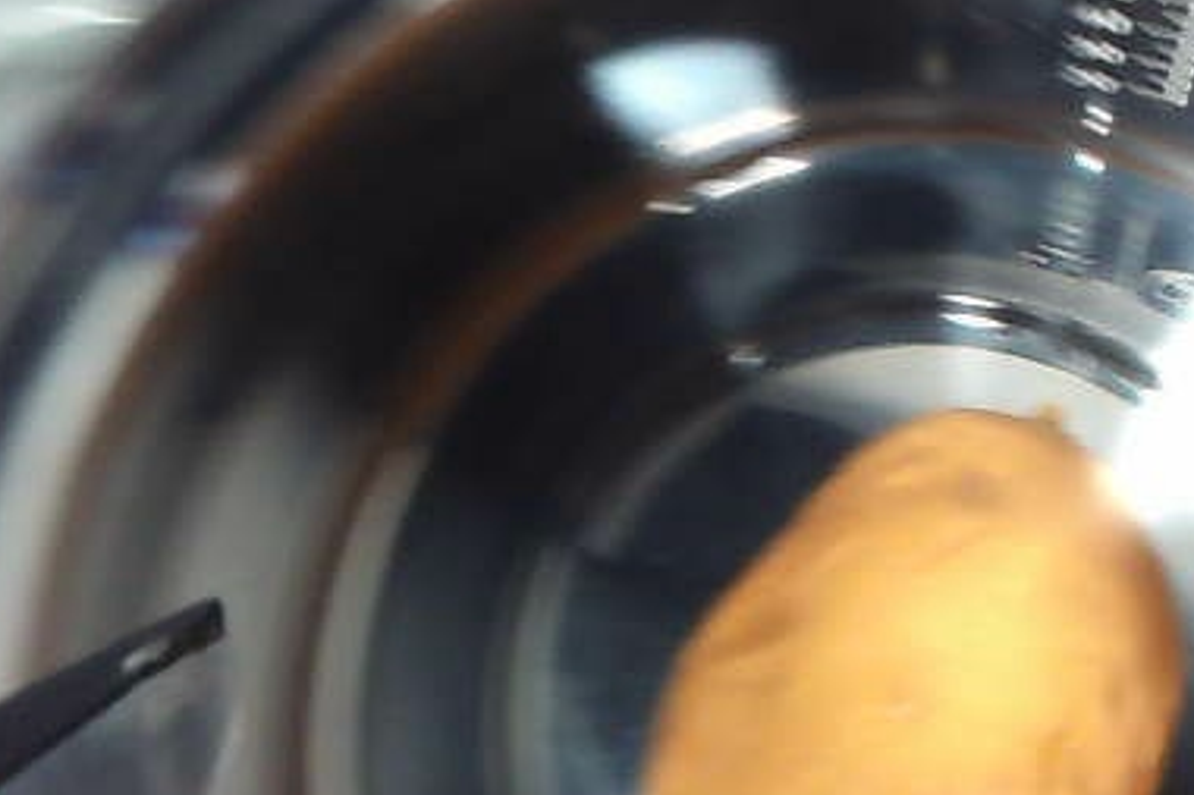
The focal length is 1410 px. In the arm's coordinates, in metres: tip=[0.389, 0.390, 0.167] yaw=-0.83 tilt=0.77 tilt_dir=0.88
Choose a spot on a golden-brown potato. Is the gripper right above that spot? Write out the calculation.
Golden-brown potato: at (915, 730)
Spot straight below the gripper: (770, 699)
Error right in the picture: about 0.017 m
Error up in the picture: about -0.003 m
Picture right, in the arm's axes = (cos(yaw), sin(yaw)) = (cos(-0.83), sin(-0.83)) = (0.675, -0.738)
Picture up, in the arm's axes = (-sin(yaw), cos(yaw)) = (0.738, 0.675)
Move = error right * picture right + error up * picture up = 0.017 * (0.675, -0.738) + (-0.003) * (0.738, 0.675) = (0.009, -0.015) m
Target = tip + move = (0.389, 0.390) + (0.009, -0.015) = (0.398, 0.375) m
Length of the move = sqrt(0.009^2 + (-0.015)^2) = 0.017 m
Lined up (within 0.02 m)? 0.017 < 0.02, so yes
